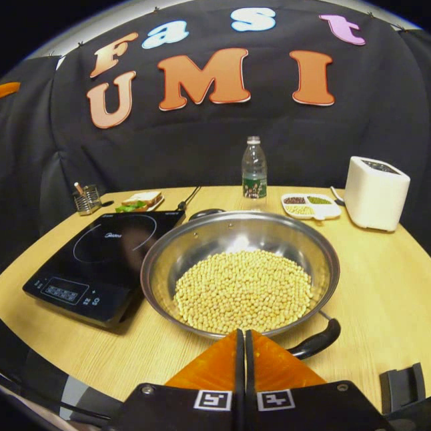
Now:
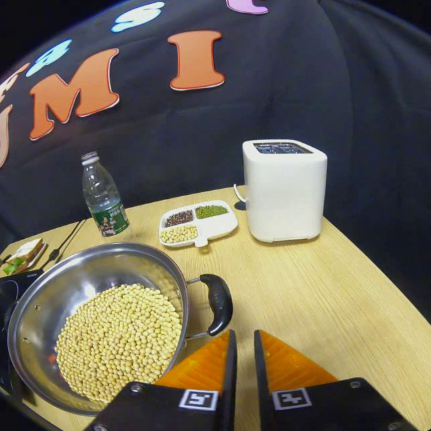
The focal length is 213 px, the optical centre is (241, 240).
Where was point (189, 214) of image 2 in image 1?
[302, 199]
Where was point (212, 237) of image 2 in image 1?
[327, 216]
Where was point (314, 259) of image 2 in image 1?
[392, 245]
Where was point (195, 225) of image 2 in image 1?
[310, 206]
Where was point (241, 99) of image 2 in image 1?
[345, 119]
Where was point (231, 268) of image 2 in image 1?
[337, 239]
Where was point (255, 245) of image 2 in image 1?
[353, 228]
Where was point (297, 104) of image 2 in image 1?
[386, 131]
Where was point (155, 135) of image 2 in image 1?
[276, 134]
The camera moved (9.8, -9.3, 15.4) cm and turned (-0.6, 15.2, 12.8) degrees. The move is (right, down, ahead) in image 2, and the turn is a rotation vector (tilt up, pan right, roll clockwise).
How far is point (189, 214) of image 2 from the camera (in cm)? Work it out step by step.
In image 1: (302, 199)
Lens distortion: too large to triangulate
Depth ≈ 45.4 cm
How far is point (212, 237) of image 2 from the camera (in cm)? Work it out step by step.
In image 1: (327, 216)
Lens distortion: too large to triangulate
Depth ≈ 37.3 cm
